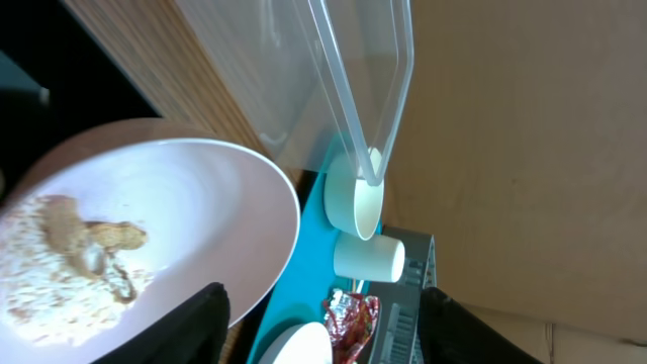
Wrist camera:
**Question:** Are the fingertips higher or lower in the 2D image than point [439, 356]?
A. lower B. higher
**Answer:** B

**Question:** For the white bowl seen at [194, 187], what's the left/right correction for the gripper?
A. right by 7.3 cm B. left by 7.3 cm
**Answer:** B

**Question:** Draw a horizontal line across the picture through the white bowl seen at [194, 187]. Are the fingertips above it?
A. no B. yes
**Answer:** A

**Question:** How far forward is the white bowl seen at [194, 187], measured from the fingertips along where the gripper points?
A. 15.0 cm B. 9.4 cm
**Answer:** B

